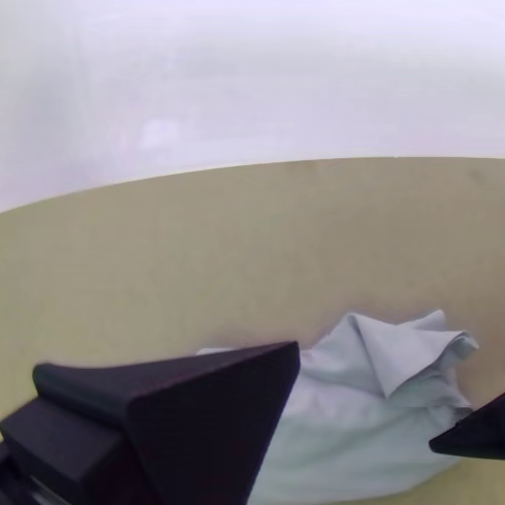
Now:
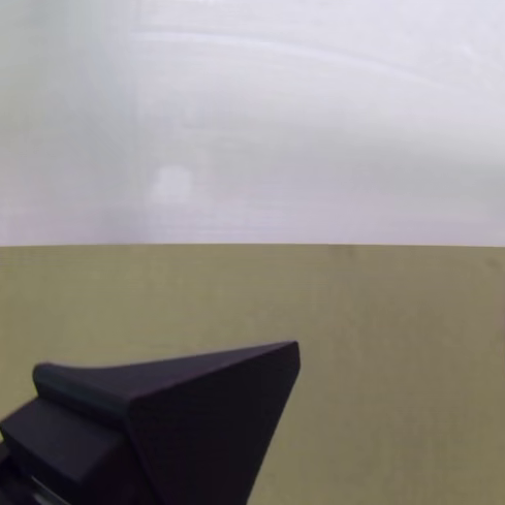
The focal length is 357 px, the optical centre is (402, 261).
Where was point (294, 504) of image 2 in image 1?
hidden
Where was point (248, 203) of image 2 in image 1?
[204, 133]
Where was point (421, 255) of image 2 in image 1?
[394, 168]
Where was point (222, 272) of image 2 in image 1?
[172, 205]
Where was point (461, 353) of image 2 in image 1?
[442, 274]
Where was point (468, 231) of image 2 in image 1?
[452, 145]
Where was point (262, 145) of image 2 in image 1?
[208, 67]
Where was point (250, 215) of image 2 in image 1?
[208, 145]
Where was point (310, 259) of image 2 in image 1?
[266, 181]
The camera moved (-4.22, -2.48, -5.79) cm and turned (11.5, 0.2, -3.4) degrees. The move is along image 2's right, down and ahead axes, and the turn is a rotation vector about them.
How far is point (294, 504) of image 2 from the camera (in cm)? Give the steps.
Match in image 1: hidden, so can't triangulate
Depth ≈ 32.3 cm
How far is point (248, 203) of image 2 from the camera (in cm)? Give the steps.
Match in image 1: (204, 133)
Lens distortion: too large to triangulate
Depth ≈ 57.1 cm
